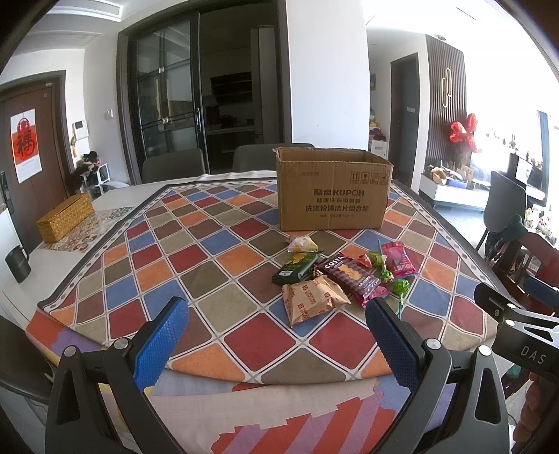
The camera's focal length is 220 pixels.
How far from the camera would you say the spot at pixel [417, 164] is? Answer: 90 inches
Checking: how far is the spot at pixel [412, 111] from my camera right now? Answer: 93 inches
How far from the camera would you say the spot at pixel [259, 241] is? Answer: 17 inches
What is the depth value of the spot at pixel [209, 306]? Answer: 11 inches
